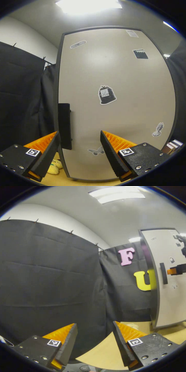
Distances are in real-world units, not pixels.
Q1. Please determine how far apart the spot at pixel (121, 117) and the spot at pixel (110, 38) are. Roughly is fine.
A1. Around 29 centimetres

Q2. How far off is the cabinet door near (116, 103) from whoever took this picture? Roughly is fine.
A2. Around 20 centimetres

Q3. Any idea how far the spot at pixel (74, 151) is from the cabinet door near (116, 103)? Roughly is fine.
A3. Around 20 centimetres

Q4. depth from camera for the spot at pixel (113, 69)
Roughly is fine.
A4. Around 21 centimetres

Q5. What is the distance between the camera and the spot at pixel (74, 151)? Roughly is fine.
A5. Around 19 centimetres

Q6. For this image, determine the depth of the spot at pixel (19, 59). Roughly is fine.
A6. Around 86 centimetres

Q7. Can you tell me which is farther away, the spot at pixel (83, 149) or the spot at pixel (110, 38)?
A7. The spot at pixel (110, 38)

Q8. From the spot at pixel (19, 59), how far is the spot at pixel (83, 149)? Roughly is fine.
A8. Around 158 centimetres

